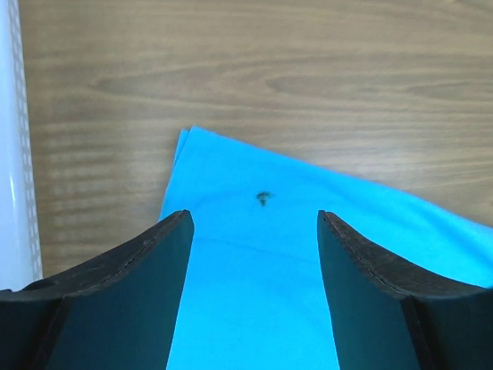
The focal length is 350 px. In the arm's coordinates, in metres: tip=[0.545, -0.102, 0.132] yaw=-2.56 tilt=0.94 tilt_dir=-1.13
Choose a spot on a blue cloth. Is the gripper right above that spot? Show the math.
Blue cloth: at (254, 323)
Spot straight below the gripper: (232, 207)
Error right in the picture ~ 0.017 m
Error up in the picture ~ -0.087 m
Picture right, in the arm's axes = (cos(yaw), sin(yaw)) = (cos(-2.56), sin(-2.56)) = (-0.836, -0.549)
Picture up, in the arm's axes = (-sin(yaw), cos(yaw)) = (0.549, -0.836)
Move = error right * picture right + error up * picture up = 0.017 * (-0.836, -0.549) + (-0.087) * (0.549, -0.836) = (-0.062, 0.063) m
New position = tip + move = (0.545, -0.102) + (-0.062, 0.063) = (0.483, -0.039) m
Distance to move = sqrt((-0.062)**2 + 0.063**2) = 0.088 m
Lined up (within 0.02 m)? 0.088 >= 0.02, so no
